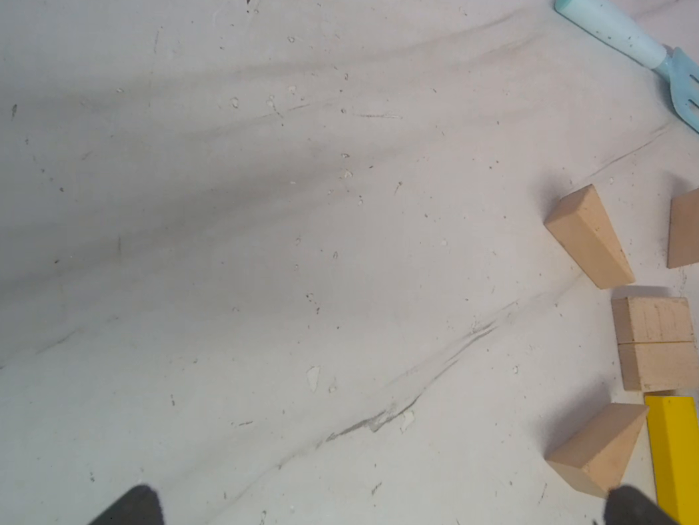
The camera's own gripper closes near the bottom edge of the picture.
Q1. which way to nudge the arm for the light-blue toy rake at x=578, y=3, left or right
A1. Right, no doubt.

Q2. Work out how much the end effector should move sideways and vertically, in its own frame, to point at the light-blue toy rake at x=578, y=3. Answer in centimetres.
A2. The gripper should go 14.7 centimetres to the right and 9.5 centimetres up.

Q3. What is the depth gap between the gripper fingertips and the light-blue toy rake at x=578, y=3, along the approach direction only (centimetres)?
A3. 32.8 centimetres more.

